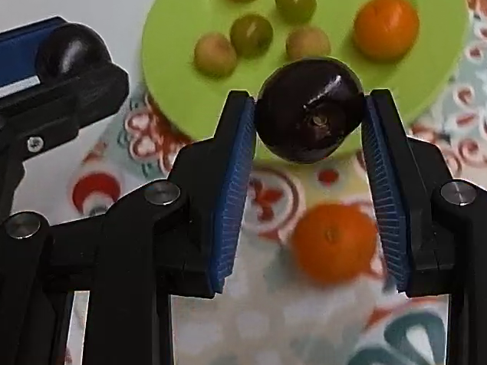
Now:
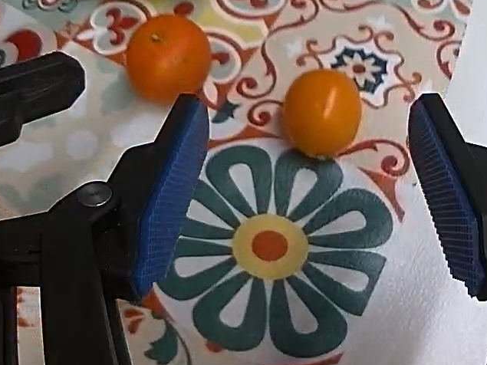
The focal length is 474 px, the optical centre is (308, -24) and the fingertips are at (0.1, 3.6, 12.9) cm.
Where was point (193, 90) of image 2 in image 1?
[363, 269]
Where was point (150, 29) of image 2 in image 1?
[321, 224]
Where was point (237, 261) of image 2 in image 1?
out of view
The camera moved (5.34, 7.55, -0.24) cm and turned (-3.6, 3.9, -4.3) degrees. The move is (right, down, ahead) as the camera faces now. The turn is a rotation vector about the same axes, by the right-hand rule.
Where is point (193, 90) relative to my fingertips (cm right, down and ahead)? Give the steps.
Same point in image 1: (363, 269)
Lens distortion: too large to triangulate
Depth by eye ~ 19.8 cm
Right of the camera ~ -5.0 cm
Down from the camera ~ 5.0 cm
Offset = (right, down, depth) - fingertips = (-5.0, 5.0, 19.8) - (0.1, 3.6, 12.9) = (-5.1, 1.4, 6.9) cm
Would closing now pinch that exact spot? no
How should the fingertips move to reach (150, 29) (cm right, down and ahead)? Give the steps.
Same point in image 1: (321, 224)
Lens distortion: too large to triangulate
Depth by eye ~ 19.8 cm
Right of the camera ~ -6.9 cm
Down from the camera ~ 2.3 cm
Offset = (right, down, depth) - fingertips = (-6.9, 2.3, 19.8) - (0.1, 3.6, 12.9) = (-7.0, -1.3, 6.9) cm
Would closing now pinch that exact spot? no
